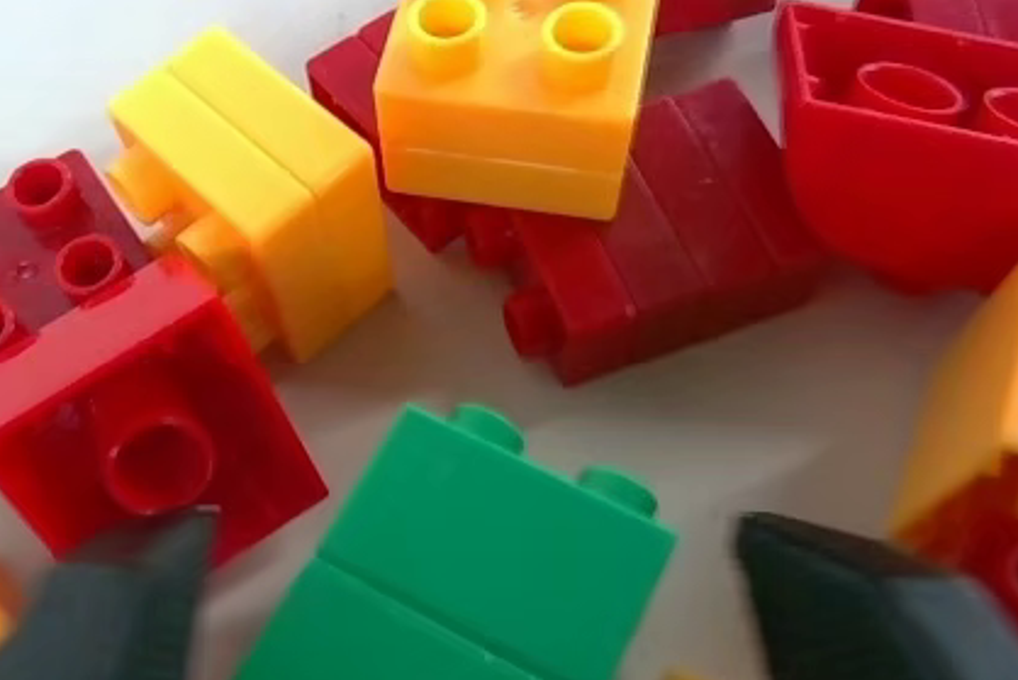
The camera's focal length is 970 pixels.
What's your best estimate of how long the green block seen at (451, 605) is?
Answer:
1.2 inches
